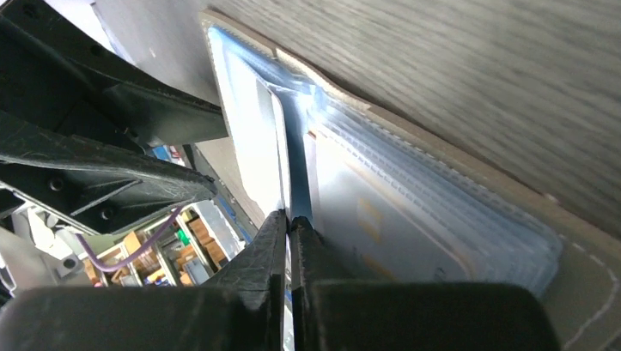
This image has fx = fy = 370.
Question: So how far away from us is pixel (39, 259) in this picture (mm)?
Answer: 824

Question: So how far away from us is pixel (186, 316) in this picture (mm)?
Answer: 32

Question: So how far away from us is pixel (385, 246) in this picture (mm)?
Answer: 94

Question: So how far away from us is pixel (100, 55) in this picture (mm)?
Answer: 190

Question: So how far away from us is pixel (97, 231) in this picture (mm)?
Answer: 189

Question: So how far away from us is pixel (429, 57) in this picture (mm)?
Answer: 67

